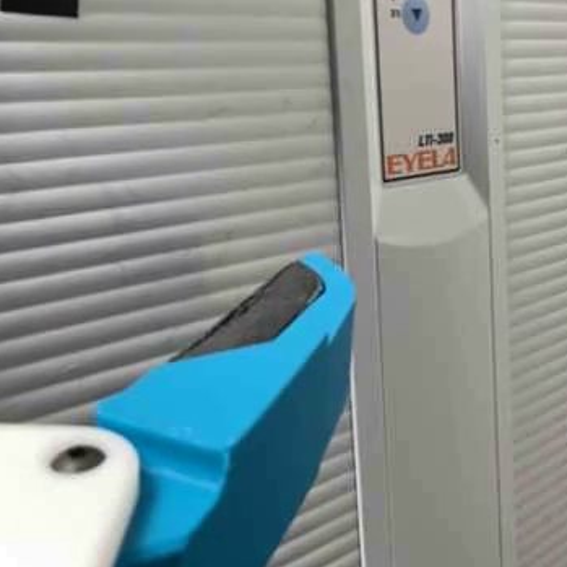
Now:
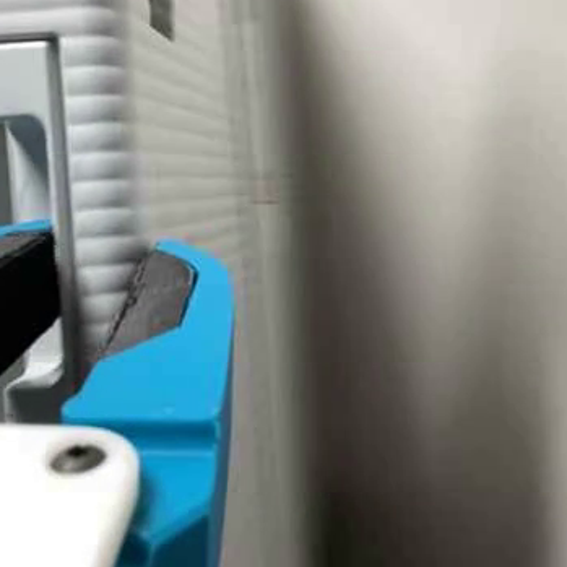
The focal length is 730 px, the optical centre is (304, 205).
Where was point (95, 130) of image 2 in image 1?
moved
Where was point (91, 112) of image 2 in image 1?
moved
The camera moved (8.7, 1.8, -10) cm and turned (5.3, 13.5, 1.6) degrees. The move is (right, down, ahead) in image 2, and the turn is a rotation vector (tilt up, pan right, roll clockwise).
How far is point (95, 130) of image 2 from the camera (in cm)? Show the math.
Match in image 1: it moved, so can't triangulate
Depth by eye ≈ 13.2 cm
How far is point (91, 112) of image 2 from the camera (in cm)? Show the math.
Match in image 1: it moved, so can't triangulate
Depth by eye ≈ 13.2 cm
